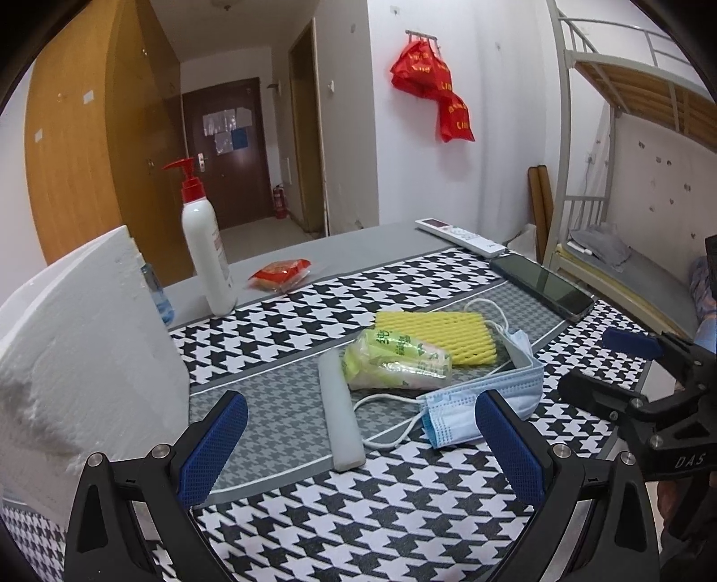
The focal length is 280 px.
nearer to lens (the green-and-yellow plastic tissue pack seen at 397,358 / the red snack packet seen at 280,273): the green-and-yellow plastic tissue pack
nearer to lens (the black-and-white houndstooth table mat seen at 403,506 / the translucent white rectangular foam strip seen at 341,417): the black-and-white houndstooth table mat
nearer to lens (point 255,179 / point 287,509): point 287,509
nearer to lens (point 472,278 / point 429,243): point 472,278
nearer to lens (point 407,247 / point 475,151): point 407,247
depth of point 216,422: 83 millimetres
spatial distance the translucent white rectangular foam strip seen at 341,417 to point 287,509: 78 millimetres
